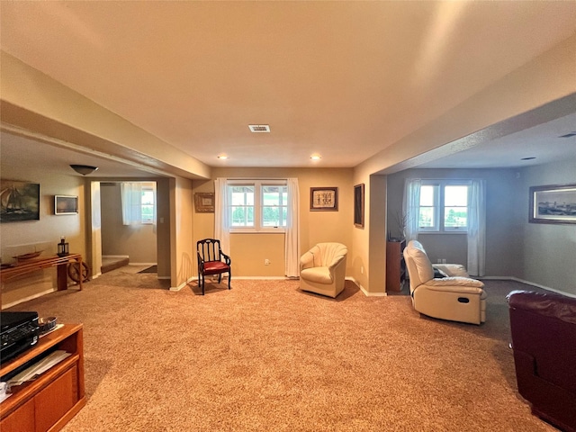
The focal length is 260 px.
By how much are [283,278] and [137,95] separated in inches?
172

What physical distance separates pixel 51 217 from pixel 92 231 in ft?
3.08

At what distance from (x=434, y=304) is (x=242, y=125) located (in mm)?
3341

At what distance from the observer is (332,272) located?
433 cm

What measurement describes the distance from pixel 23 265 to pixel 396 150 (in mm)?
5825

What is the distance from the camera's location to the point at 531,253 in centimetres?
513

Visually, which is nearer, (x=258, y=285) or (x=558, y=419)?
(x=558, y=419)

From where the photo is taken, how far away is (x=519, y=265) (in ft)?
17.7

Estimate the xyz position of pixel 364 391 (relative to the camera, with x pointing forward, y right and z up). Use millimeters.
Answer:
(2145, 640, -1464)

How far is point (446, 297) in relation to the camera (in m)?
3.42

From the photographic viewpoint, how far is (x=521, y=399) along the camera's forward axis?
6.82ft

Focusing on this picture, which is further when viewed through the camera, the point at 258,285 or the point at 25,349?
the point at 258,285

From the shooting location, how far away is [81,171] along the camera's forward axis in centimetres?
422

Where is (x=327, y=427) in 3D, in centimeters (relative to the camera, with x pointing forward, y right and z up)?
(180, 27, -147)

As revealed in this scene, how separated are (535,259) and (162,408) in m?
6.60

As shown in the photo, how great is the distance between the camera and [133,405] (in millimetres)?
1998

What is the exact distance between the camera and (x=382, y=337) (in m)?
3.04

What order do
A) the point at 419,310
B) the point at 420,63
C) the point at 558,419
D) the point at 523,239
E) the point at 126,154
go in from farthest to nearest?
the point at 523,239
the point at 419,310
the point at 126,154
the point at 558,419
the point at 420,63

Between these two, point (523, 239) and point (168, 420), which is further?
point (523, 239)

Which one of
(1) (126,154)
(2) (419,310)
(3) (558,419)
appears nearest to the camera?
(3) (558,419)

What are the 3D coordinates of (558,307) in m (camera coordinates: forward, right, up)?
(1.77, 1.86, -0.63)

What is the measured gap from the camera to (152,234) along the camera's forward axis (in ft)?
24.4

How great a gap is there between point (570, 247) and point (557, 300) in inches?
155
